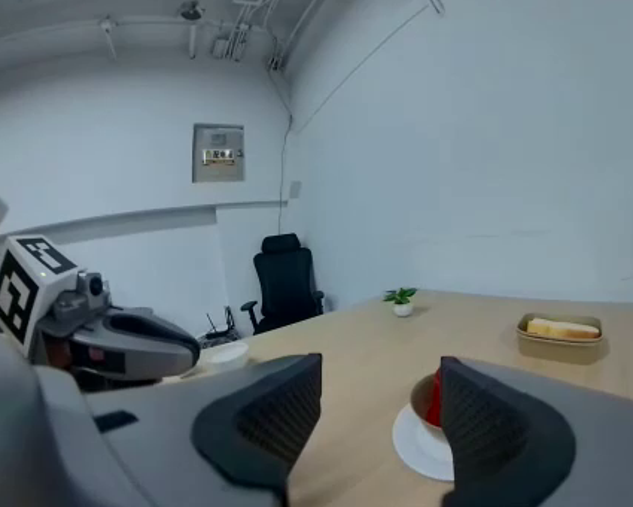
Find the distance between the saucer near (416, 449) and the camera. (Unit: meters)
0.201
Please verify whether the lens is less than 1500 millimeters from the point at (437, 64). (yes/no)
yes
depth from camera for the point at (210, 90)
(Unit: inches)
77.1
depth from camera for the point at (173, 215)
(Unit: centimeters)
196.7
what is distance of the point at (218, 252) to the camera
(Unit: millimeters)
2132
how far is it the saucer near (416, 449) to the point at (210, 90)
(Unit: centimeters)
282.1
